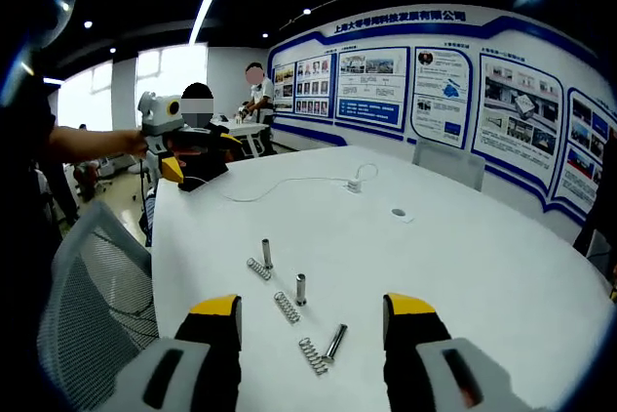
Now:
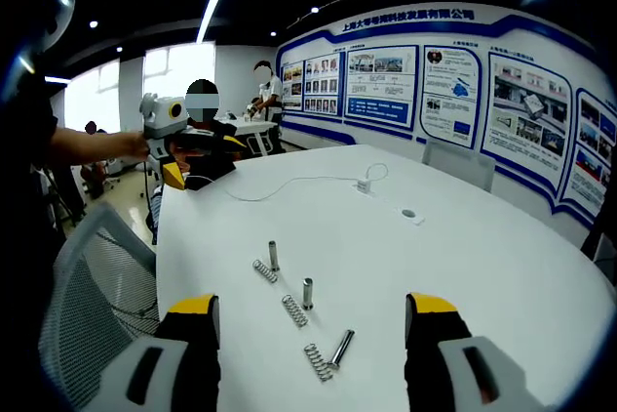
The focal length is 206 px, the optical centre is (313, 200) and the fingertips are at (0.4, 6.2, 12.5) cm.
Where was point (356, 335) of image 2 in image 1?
[349, 330]
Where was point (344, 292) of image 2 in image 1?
[336, 288]
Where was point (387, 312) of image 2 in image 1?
[376, 308]
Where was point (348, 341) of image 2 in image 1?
[341, 335]
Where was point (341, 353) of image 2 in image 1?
[335, 347]
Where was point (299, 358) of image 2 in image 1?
[294, 353]
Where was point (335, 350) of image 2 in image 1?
[329, 344]
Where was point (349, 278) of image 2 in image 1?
[340, 275]
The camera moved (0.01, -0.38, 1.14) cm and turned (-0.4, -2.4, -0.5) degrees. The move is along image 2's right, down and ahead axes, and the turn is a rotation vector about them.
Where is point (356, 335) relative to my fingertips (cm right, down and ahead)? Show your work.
Same point in image 1: (349, 330)
Lens distortion: too large to triangulate
Estimated depth ≈ 22.6 cm
Right of the camera ≈ 5.6 cm
Down from the camera ≈ 18.0 cm
From the fingertips = (right, down, depth) - fingertips = (5.6, 18.0, 22.6) - (0.4, 6.2, 12.5) = (5.2, 11.8, 10.1) cm
Between the fingers? no
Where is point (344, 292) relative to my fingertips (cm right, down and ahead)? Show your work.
Same point in image 1: (336, 288)
Lens distortion: small
With the camera's turn undone = (336, 288) rotated by (0.4, 2.4, 0.5) degrees = (344, 287)
Parallax in y = 287 - 292 = -5 px, too small to triangulate
Estimated depth ≈ 29.5 cm
Right of the camera ≈ 4.8 cm
Down from the camera ≈ 14.3 cm
From the fingertips = (right, down, depth) - fingertips = (4.8, 14.3, 29.5) - (0.4, 6.2, 12.5) = (4.4, 8.1, 17.0) cm
Between the fingers? no
